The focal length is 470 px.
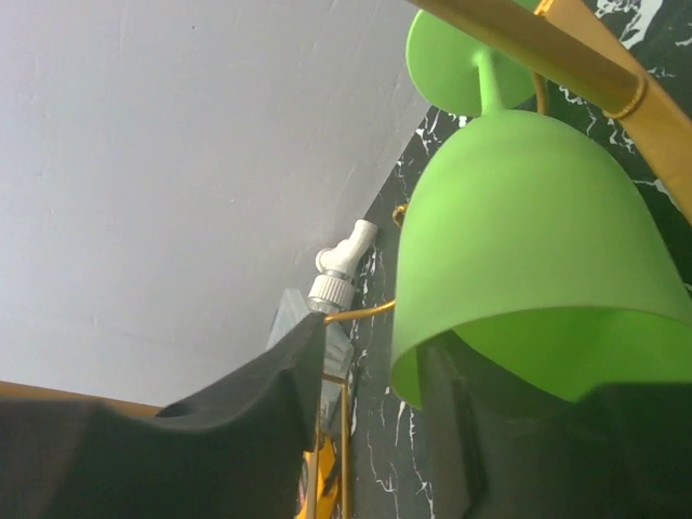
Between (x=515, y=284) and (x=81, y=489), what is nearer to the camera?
(x=81, y=489)

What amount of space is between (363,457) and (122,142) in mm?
325

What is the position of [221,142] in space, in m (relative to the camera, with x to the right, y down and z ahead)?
(-0.107, -0.101, 0.410)

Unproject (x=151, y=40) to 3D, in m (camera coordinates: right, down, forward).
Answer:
(-0.141, -0.160, 0.351)

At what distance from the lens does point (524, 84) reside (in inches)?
8.96

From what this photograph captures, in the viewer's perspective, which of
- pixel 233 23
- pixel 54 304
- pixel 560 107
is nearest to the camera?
pixel 560 107

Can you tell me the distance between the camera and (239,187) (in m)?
0.443

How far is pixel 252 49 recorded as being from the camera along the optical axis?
353mm

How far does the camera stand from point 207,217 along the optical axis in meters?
0.469

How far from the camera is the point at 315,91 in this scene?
14.78 inches

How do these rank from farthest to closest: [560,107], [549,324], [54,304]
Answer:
[54,304] → [560,107] → [549,324]

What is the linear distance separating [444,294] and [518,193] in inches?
1.29

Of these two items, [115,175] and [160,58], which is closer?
[160,58]

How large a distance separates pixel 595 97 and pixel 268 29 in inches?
11.36

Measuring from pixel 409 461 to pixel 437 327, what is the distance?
179 mm

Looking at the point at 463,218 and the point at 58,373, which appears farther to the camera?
the point at 58,373

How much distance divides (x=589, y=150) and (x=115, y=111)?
0.379 m

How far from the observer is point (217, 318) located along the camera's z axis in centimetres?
57.9

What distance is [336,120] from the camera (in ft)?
1.290

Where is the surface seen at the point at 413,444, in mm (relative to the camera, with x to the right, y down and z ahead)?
(38, 103, 256)

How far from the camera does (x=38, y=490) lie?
0.036 metres

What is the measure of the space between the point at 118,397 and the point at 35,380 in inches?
4.43

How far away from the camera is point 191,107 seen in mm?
388
